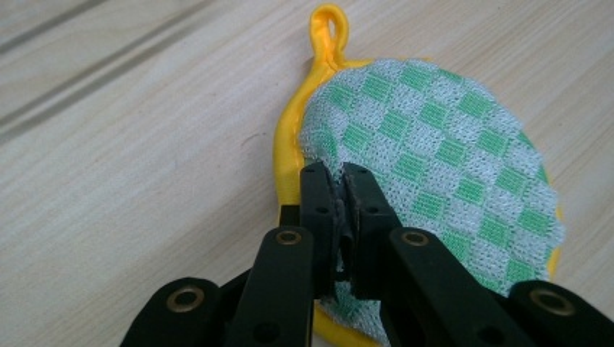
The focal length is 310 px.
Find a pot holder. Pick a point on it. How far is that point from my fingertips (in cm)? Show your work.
Where the fingertips would meet: pixel (335, 191), depth ≈ 11.2 cm
Pot holder: pixel (388, 114), depth ≈ 12.3 cm
Forward = object depth − fingertip depth = 12.3 − 11.2 = 1.1 cm
Right of the fingertips ≈ 2.2 cm
Down from the fingertips ≈ -3.0 cm
Distance = √(forward² + right² + down²) = √(1.1² + 2.2² + (-3.0)²) = 3.9 cm
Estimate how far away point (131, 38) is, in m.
0.142
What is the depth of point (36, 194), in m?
0.123
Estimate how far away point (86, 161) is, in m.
0.128
